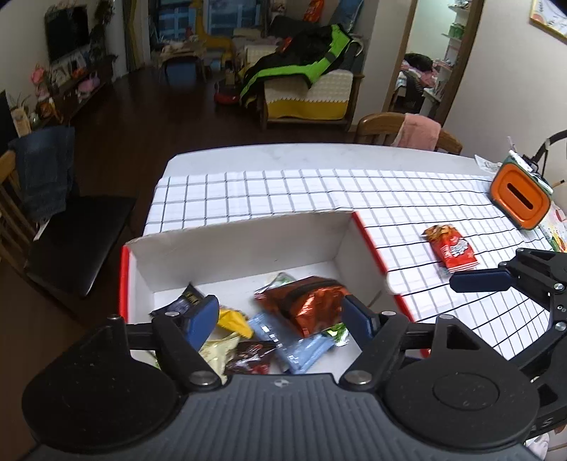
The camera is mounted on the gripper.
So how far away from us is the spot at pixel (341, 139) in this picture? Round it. 2.0 m
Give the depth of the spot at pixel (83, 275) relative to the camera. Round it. 0.6 m
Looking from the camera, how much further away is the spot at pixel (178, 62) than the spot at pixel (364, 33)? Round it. 0.9 m
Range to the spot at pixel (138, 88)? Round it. 2.7 m
